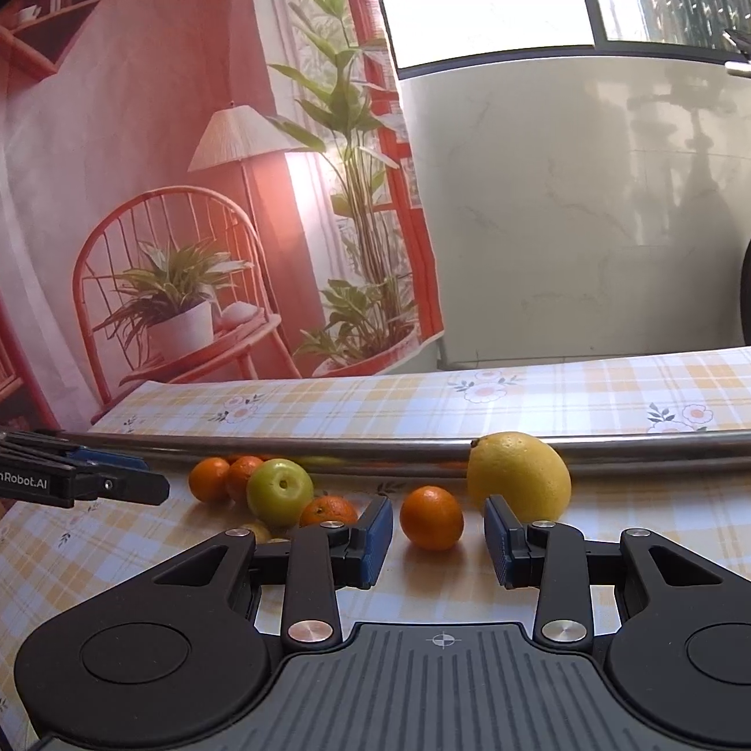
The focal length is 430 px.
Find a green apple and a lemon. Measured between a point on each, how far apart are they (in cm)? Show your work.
Green apple: pixel (279, 489), depth ≈ 26.8 cm
Lemon: pixel (517, 468), depth ≈ 22.1 cm
Difference in the image plane ≈ 14.7 cm
Depth difference = 26.8 - 22.1 = 4.7 cm
Distance = √(difference in the image plane² + depth difference²) = √(14.7² + 4.7²) = 15.4 cm
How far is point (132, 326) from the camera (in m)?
0.645
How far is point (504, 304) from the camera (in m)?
1.354
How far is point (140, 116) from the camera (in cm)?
51.7
